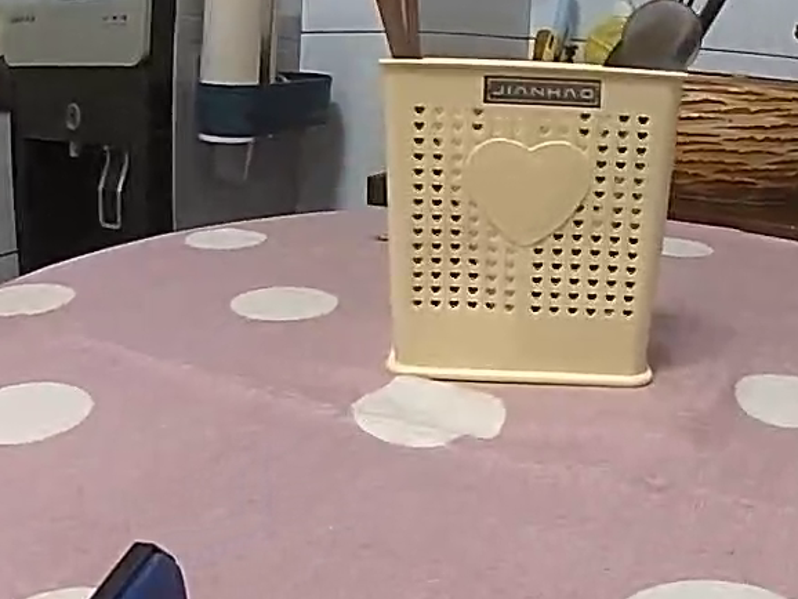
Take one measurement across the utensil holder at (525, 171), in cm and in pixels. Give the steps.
Actual span ≈ 13.0 cm
Edges: (388, 215), (664, 229)
Span in the image = √((664 − 388)² + (229 − 215)²) = 276 px
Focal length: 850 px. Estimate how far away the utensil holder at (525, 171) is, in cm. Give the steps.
Depth = focal length × actual span ÷ span in the image = 850 × 13.0 ÷ 276 = 40.0 cm
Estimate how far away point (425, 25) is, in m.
1.106
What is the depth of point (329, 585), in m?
0.251
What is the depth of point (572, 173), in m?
0.385
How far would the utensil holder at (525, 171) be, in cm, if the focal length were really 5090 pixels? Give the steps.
Depth = focal length × actual span ÷ span in the image = 5090 × 13.0 ÷ 276 = 239.7 cm
